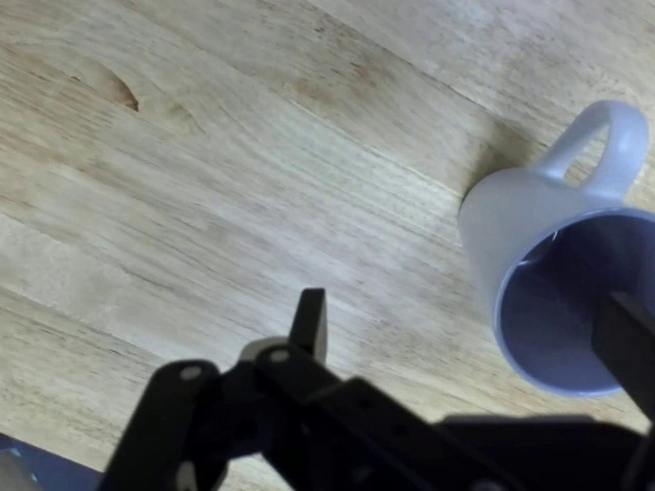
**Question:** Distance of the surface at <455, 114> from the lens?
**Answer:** 11.6 in

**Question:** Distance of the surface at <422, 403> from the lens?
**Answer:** 14.5 in

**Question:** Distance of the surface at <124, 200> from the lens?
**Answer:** 13.0 in

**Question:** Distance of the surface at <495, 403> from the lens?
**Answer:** 14.3 in

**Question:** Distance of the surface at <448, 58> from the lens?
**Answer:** 11.2 in

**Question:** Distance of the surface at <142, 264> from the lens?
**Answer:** 13.6 in

